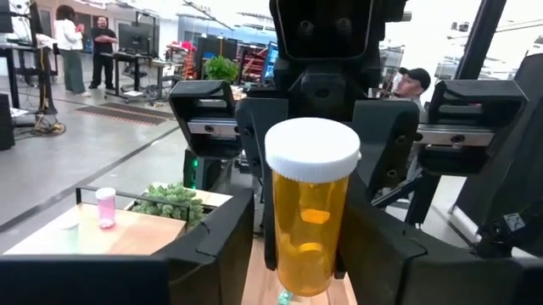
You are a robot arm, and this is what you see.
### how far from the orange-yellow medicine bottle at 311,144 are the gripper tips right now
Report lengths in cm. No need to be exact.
4 centimetres.

